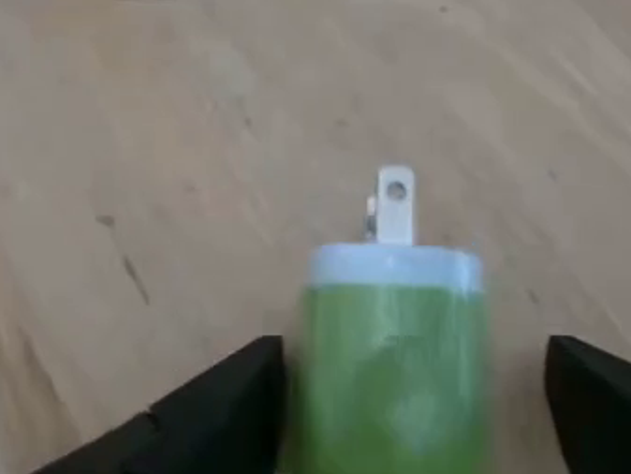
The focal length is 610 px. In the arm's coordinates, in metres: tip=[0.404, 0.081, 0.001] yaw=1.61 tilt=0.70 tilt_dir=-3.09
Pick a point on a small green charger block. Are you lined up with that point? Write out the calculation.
Small green charger block: pixel (390, 356)
Where the gripper would land if it went straight down: (412, 360)
Offset right in the image ≈ -0.004 m
Offset up in the image ≈ -0.003 m
Image right, in the arm's axes = (cos(yaw), sin(yaw)) = (cos(1.61), sin(1.61)) = (-0.039, 0.999)
Image up, in the arm's axes = (-sin(yaw), cos(yaw)) = (-0.999, -0.039)
Move = offset right × image right + offset up × image up = -0.004 × (-0.039, 0.999) + (-0.003) × (-0.999, -0.039) = (0.003, -0.004) m
Target = tip + move = (0.404, 0.081) + (0.003, -0.004) = (0.407, 0.077) m
Distance to move = √(0.003² + (-0.004)²) = 0.005 m
Lined up (within 0.02 m)? 0.005 < 0.02, so yes
